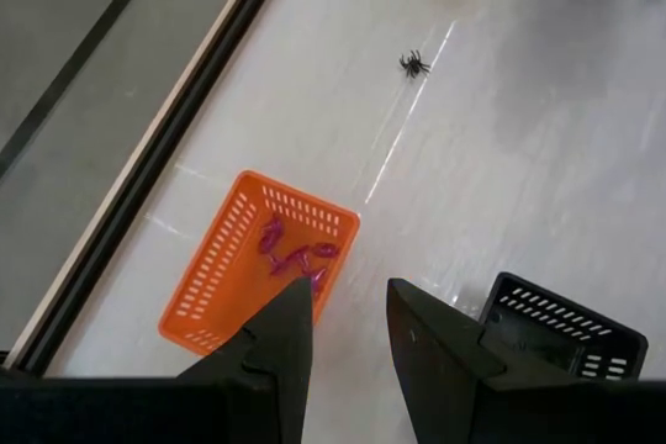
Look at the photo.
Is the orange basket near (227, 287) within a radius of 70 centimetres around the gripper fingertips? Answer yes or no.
yes
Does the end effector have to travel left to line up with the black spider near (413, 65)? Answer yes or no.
no
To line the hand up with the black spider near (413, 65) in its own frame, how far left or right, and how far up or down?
0.095 metres to the right, then 0.071 metres up
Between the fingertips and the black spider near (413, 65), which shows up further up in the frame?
the black spider near (413, 65)
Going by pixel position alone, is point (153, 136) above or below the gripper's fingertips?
above
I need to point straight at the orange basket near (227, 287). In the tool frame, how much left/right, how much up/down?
0.092 metres to the left, then 0.126 metres down
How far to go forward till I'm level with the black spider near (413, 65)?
0.363 metres
